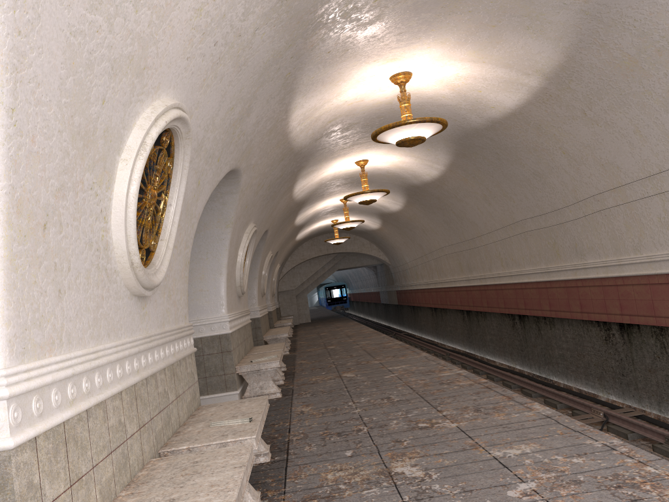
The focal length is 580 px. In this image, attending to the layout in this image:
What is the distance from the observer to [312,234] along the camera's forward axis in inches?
973

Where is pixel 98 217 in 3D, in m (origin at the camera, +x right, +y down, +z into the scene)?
(-1.17, -0.17, 2.87)

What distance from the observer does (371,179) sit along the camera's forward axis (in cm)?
1456

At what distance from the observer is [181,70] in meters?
3.52

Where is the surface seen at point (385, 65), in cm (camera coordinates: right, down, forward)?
(62, -228, 713)

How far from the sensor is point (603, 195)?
813 cm

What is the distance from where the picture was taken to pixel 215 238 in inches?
305

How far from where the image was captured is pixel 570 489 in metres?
3.38

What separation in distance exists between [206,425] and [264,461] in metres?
0.90

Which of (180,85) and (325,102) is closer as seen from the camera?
(180,85)

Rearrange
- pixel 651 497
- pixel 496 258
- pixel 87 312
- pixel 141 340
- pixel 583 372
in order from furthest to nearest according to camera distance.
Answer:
pixel 496 258 > pixel 583 372 > pixel 141 340 > pixel 651 497 > pixel 87 312

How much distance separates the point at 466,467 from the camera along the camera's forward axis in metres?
4.00

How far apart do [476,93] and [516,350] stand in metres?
7.00

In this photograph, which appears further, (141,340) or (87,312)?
(141,340)

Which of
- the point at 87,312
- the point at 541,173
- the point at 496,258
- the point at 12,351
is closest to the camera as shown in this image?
the point at 12,351

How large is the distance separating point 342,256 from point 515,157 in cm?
1904

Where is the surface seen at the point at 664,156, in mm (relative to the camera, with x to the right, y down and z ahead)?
(3767, -1079, 6622)

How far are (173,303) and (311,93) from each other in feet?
11.0

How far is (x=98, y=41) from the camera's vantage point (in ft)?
7.97

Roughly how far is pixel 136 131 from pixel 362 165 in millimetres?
9476

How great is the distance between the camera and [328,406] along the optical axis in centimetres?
681

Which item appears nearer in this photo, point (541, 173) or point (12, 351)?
point (12, 351)

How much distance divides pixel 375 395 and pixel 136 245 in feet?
15.2
